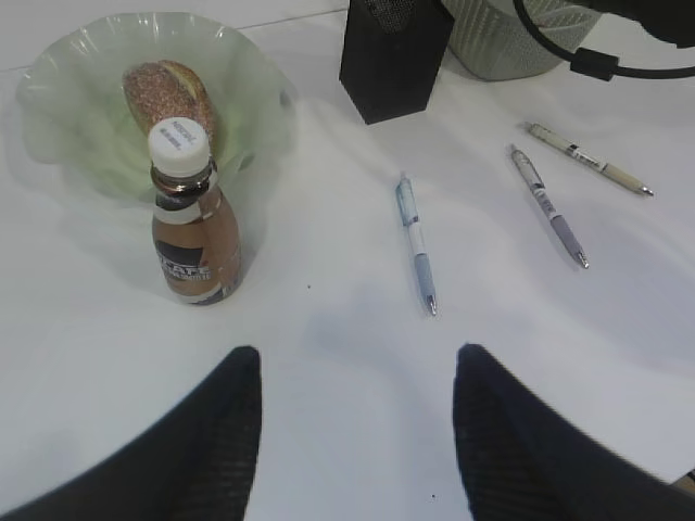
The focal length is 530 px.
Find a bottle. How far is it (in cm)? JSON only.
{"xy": [193, 221], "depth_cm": 33.3}
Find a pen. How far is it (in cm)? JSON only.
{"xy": [527, 170], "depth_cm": 53.7}
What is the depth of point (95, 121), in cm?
49.2
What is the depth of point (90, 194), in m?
0.459
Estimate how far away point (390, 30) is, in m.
0.459
